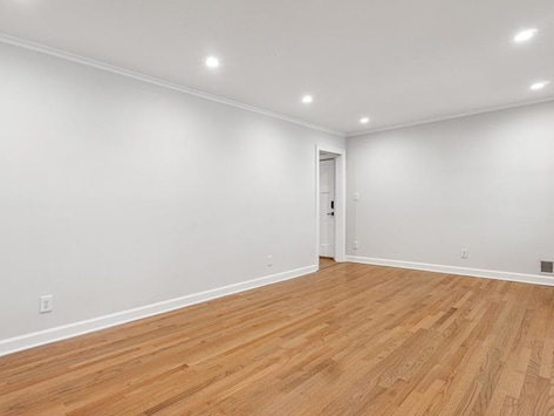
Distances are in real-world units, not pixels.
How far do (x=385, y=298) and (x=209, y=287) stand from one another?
214cm

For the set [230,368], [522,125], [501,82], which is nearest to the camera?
[230,368]

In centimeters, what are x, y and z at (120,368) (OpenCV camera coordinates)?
(-112, 114, 225)

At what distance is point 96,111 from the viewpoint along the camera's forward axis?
3001 mm

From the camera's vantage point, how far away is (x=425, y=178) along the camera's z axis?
18.4 feet

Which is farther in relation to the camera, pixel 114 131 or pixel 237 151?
pixel 237 151

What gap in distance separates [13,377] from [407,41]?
3.91 meters

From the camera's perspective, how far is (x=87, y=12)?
89.1 inches

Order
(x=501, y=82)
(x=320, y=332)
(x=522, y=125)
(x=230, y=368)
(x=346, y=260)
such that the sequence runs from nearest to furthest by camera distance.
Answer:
(x=230, y=368)
(x=320, y=332)
(x=501, y=82)
(x=522, y=125)
(x=346, y=260)

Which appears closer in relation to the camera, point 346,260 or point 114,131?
point 114,131

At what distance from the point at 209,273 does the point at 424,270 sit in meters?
3.71

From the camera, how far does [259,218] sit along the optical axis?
4612 millimetres

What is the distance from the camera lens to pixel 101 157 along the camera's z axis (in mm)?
3014

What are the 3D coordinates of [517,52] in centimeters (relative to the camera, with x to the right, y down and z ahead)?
(218, -142, 309)

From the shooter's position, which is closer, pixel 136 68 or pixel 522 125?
pixel 136 68

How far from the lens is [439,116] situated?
5.33 meters

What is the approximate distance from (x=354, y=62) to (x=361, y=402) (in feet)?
9.41

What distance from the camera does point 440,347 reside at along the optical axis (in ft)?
8.59

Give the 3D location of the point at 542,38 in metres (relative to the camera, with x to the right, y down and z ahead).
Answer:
(2.22, -1.42, 2.85)

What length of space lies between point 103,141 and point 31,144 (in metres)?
0.58

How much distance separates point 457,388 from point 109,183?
3.20 m

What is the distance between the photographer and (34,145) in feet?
8.60

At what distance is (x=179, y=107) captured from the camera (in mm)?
3677
